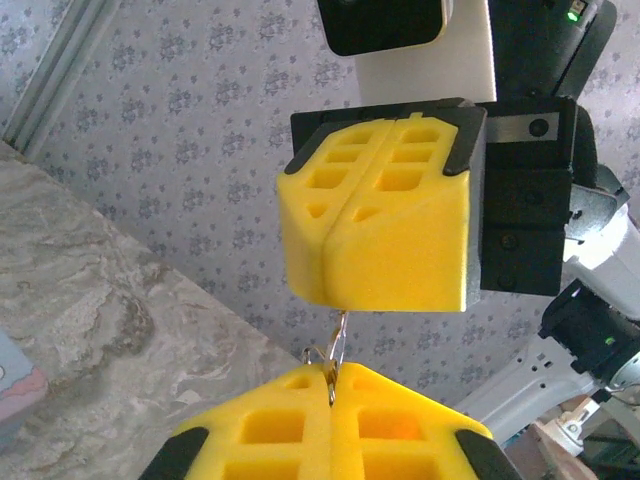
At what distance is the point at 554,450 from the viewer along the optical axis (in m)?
0.731

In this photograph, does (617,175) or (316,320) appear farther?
(316,320)

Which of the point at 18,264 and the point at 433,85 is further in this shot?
the point at 18,264

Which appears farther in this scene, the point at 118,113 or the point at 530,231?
the point at 118,113

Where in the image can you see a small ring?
[327,359]

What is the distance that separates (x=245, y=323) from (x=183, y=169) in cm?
30.0

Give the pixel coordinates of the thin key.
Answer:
[339,327]

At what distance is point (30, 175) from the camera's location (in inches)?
24.51

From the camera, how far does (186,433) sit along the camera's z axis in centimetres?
6.3

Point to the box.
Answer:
(12, 384)

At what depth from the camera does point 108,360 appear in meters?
0.449

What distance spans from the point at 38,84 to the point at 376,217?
0.799 meters

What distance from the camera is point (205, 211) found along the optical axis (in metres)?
0.729

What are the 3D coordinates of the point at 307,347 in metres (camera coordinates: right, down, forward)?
(-0.035, 0.213, 0.783)

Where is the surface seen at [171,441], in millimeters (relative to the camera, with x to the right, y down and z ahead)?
(-24, 31, 61)

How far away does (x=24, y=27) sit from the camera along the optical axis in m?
0.576

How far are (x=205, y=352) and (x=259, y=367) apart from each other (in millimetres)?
98

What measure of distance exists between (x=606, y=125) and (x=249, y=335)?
66.7 centimetres

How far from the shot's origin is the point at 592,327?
0.398 m

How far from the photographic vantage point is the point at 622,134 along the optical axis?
0.604m
